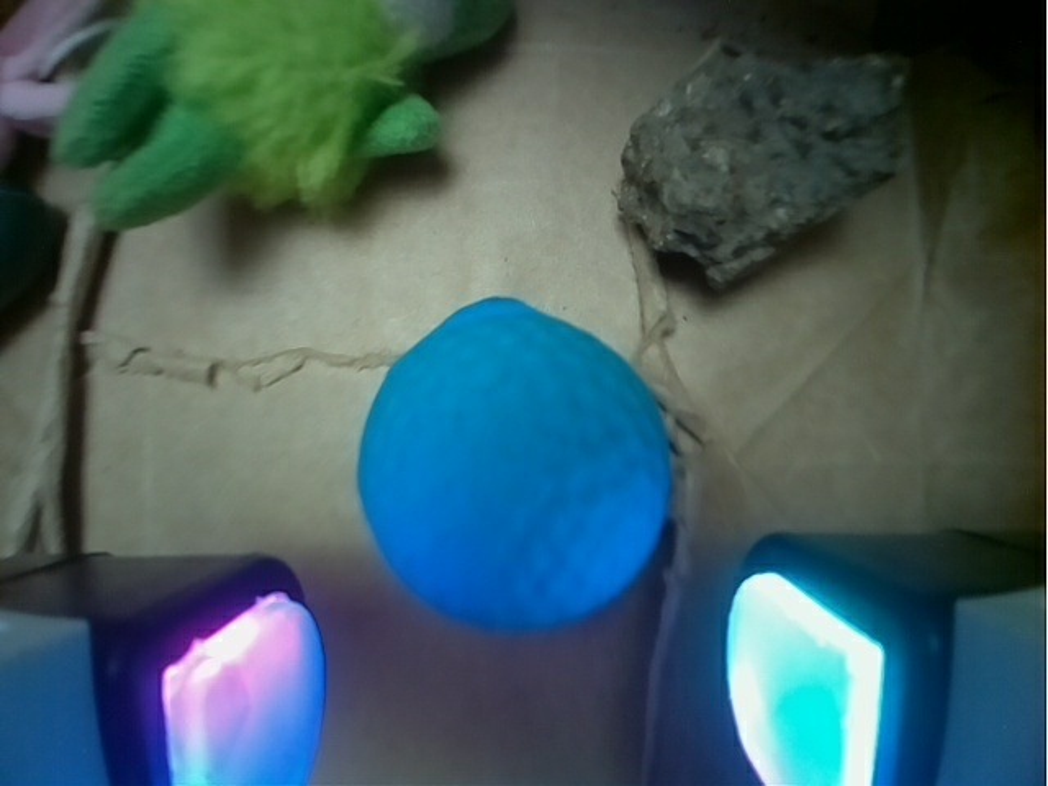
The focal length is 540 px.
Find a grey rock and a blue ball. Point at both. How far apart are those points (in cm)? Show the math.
Grey rock: at (760, 156), depth ≈ 7.1 cm
Blue ball: at (516, 465), depth ≈ 5.7 cm
Difference across the image ≈ 5.2 cm
Depth difference = 7.1 - 5.7 = 1.4 cm
Total distance = √(difference across the image² + depth difference²) = √(5.2² + 1.4²) = 5.4 cm
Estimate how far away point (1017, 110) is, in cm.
7.5
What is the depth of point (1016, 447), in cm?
8.4
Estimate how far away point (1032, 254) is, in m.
0.079
